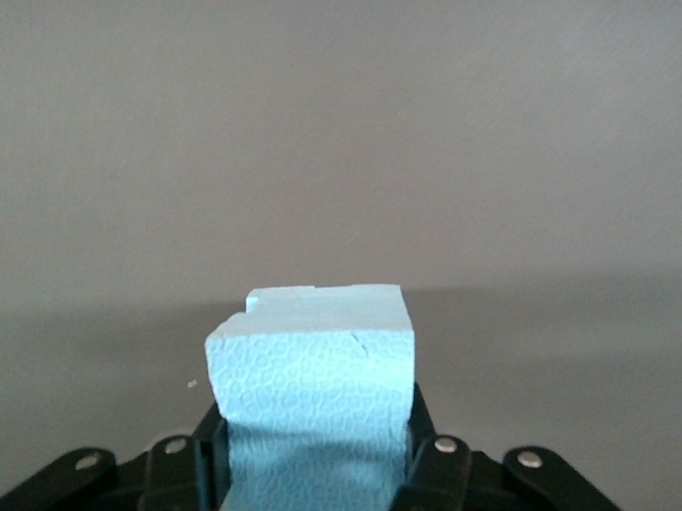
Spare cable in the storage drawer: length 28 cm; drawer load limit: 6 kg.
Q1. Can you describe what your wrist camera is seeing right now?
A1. My black gripper is holding a pale blue, foam-like block at the bottom of the view. Behind it is a plain grey-beige background with a darker, shadowed band across the lower part. Apart from a tiny pale speck to the left of the block, nothing else stands out.

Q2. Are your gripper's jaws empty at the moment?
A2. No, they're holding something.

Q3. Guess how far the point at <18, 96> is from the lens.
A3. Approx. 26.1 cm.

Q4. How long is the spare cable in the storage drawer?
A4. The spare cable is 28 cm long.

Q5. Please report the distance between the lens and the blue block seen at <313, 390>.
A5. Approx. 12.5 cm.

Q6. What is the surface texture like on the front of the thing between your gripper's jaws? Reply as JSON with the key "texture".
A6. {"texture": "bumpy, pebbled"}

